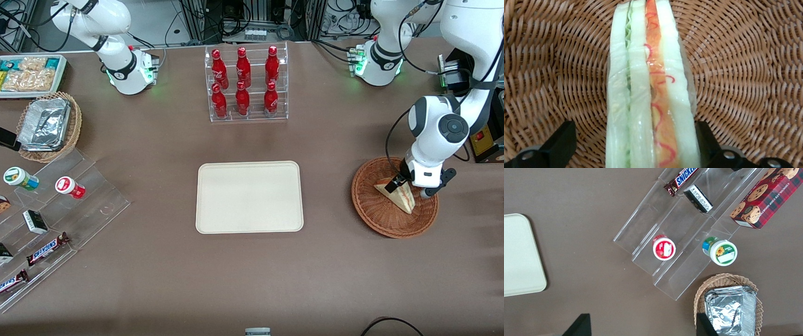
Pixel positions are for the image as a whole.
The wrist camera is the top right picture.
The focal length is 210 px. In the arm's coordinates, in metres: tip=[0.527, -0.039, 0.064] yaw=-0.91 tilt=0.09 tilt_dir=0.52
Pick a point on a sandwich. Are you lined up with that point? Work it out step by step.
Sandwich: at (652, 104)
Going straight down, the gripper lands at: (637, 125)
Error right in the picture ≈ 0.011 m
Error up in the picture ≈ 0.029 m
Picture right, in the arm's axes = (cos(yaw), sin(yaw)) = (cos(-0.91), sin(-0.91)) = (0.614, -0.790)
Picture up, in the arm's axes = (-sin(yaw), cos(yaw)) = (0.790, 0.614)
Move = error right × picture right + error up × picture up = 0.011 × (0.614, -0.790) + 0.029 × (0.790, 0.614) = (0.030, 0.009) m
New position = tip + move = (0.527, -0.039) + (0.030, 0.009) = (0.557, -0.030) m
Distance to move = √(0.030² + 0.009²) = 0.031 m
Lined up (within 0.02 m)? 0.031 ≥ 0.02, so no
